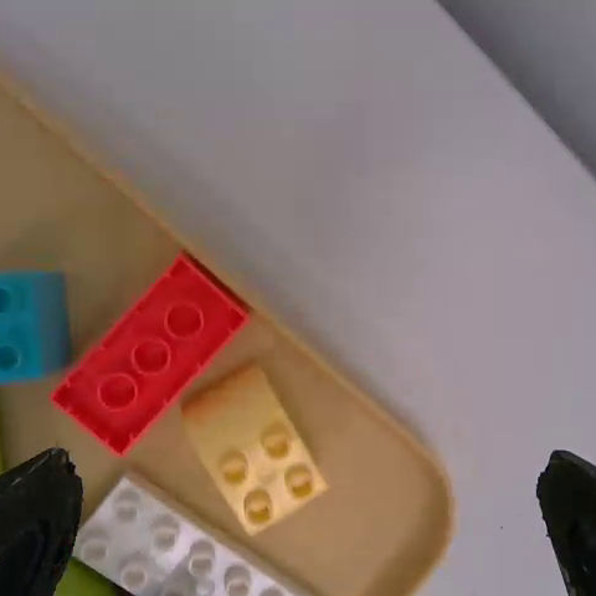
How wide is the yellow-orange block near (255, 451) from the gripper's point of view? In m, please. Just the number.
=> 0.034
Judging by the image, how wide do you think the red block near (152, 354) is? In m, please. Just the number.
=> 0.032
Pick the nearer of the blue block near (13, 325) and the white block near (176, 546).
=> blue block
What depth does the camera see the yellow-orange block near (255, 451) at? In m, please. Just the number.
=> 0.172
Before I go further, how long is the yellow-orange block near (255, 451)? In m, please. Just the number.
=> 0.053
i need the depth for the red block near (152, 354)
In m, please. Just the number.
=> 0.168
